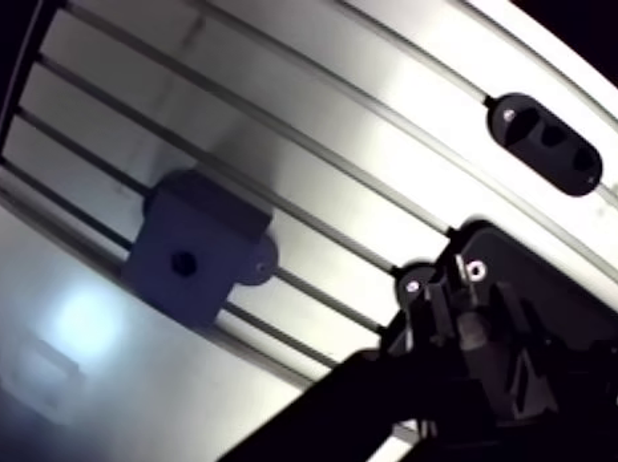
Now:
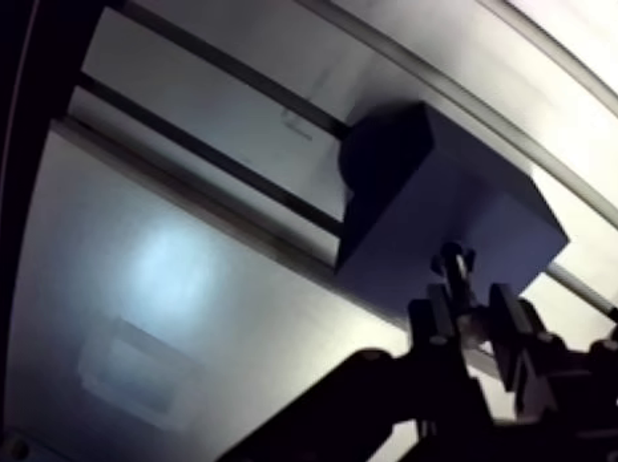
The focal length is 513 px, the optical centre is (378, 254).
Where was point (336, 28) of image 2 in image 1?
[139, 125]
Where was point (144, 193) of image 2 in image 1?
[35, 235]
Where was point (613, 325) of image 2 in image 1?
[378, 339]
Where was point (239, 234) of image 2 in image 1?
[91, 264]
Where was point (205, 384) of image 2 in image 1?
[80, 382]
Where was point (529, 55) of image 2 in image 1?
[258, 130]
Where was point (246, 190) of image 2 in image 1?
[96, 235]
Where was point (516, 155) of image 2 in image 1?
[260, 201]
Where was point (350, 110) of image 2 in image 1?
[149, 178]
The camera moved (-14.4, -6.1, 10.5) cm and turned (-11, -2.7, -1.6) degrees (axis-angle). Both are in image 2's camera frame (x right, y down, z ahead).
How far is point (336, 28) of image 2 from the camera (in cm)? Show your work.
Match in image 1: (139, 125)
Lens distortion: too large to triangulate
Depth: about 23.1 cm
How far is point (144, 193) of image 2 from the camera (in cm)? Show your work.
Match in image 1: (35, 235)
Lens distortion: too large to triangulate
Depth: about 26.4 cm
